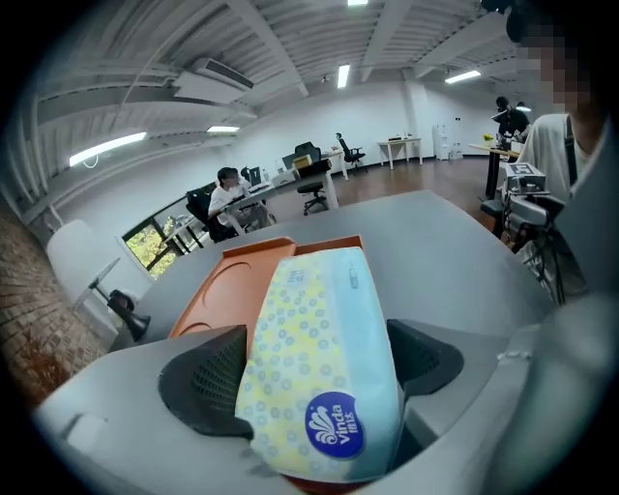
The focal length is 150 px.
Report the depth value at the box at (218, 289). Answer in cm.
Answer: Approx. 16.4 centimeters.
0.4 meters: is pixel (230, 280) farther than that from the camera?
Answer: No.
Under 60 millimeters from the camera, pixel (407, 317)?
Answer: No.
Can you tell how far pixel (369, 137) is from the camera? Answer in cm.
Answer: Approx. 300.7 centimeters.
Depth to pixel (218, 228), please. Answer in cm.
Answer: Approx. 164.9 centimeters.
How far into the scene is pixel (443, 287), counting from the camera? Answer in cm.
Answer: Approx. 15.1 centimeters.
